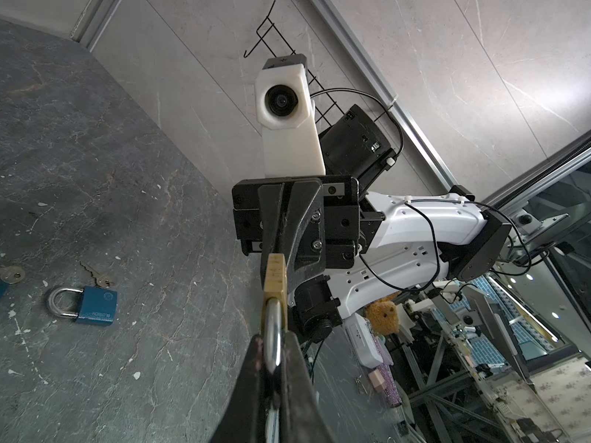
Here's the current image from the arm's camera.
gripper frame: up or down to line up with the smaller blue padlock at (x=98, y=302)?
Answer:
down
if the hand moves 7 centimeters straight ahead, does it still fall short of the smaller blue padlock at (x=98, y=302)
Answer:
yes
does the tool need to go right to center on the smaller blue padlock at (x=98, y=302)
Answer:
no
